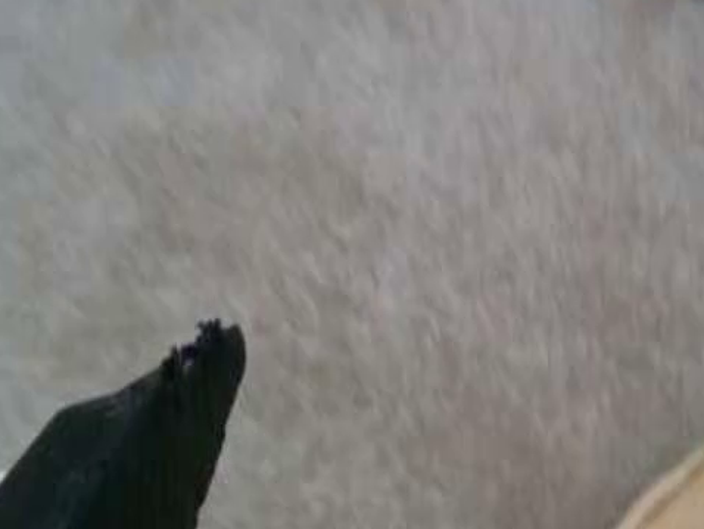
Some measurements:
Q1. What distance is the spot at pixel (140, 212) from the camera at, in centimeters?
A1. 30.9

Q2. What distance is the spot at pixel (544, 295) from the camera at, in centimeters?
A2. 28.4

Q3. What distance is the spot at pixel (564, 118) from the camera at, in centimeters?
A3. 35.3

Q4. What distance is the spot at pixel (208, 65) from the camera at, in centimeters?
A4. 36.7

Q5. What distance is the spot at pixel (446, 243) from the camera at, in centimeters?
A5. 30.0

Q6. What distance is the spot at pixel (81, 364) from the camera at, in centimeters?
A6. 26.5

